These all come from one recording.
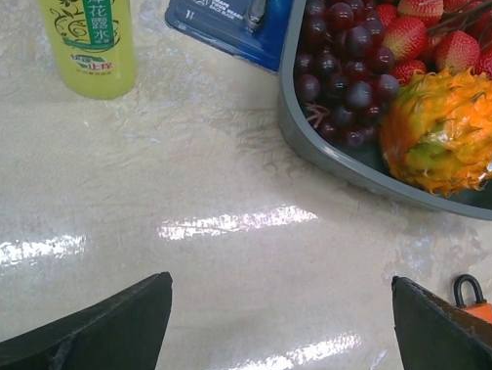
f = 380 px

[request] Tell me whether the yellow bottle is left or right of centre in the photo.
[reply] Left
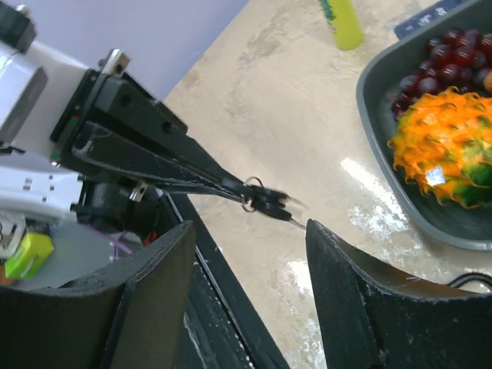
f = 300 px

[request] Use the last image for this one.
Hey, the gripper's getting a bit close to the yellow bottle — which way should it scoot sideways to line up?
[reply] Right
